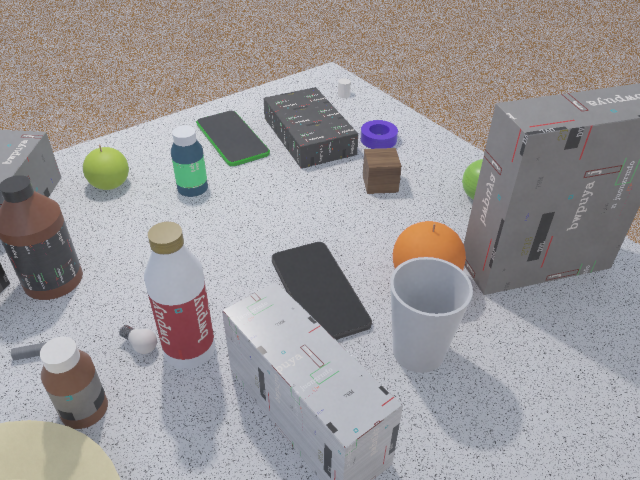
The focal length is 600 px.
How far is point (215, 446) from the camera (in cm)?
55.5
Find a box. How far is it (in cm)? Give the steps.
Position in the image: (311, 387)
Opposite edges: (242, 299), (383, 470)
Size in the image = √((383 − 242)² + (470 − 299)²) = 222 px
Real size ≈ 19.7 cm
Depth = focal length × real size / size in the image = 600 × 19.7 / 222 = 53.2 cm
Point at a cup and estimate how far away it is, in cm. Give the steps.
Position in the image: (428, 295)
Opposite edges: (430, 257), (434, 369)
Size in the image = √((434 − 430)² + (369 − 257)²) = 112 px
Real size ≈ 11.5 cm
Depth = focal length × real size / size in the image = 600 × 11.5 / 112 = 61.6 cm
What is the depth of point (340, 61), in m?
2.628
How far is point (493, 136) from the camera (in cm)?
61.6
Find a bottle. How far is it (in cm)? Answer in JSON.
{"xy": [72, 383], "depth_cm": 52.7}
